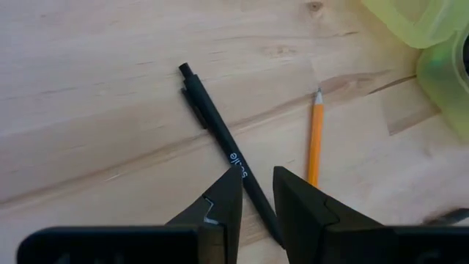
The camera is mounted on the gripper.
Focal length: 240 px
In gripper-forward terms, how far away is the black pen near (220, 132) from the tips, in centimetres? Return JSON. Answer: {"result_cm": 5.1}
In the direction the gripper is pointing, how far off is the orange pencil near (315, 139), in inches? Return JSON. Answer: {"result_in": 3.1}
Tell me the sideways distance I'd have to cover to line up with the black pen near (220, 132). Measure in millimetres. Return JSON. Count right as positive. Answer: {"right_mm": -21}
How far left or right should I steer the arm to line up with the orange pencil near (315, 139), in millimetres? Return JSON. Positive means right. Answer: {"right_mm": 52}
